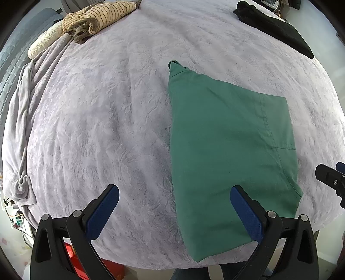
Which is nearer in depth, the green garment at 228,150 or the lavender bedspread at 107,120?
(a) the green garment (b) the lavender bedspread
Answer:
(a) the green garment
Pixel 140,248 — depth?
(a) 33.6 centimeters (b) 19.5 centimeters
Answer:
(b) 19.5 centimeters
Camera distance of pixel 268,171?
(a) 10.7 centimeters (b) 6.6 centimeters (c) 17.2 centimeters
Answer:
(c) 17.2 centimeters
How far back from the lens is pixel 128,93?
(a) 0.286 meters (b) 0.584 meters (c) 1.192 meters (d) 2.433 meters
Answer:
(a) 0.286 meters
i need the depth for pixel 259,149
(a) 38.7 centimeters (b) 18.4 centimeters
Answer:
(b) 18.4 centimeters
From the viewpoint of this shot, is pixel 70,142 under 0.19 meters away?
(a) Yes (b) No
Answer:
(b) No
